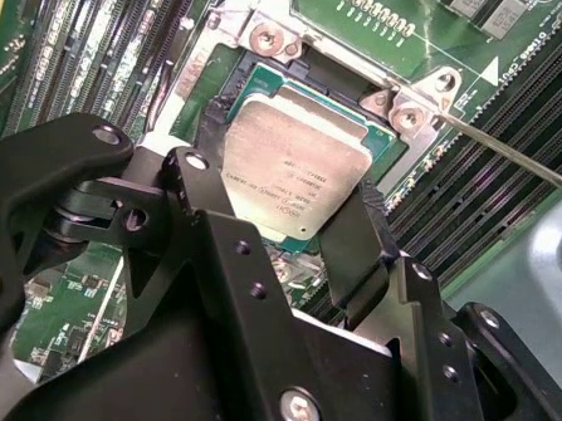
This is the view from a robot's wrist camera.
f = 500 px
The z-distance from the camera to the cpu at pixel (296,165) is 14.5 cm.
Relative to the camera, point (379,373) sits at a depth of 9.0 cm.
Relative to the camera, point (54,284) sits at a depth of 18.4 cm.
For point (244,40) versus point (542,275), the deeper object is point (542,275).
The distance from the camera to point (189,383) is 6.9 cm.
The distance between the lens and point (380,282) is 12.4 cm.
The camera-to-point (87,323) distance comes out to 19.9 cm.
